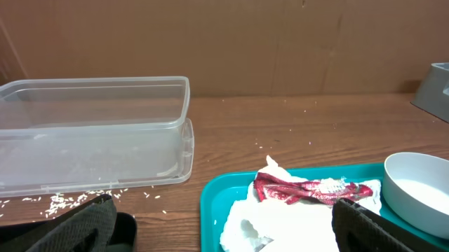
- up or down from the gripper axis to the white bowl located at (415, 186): Down.
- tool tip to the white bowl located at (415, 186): 0.36 metres.
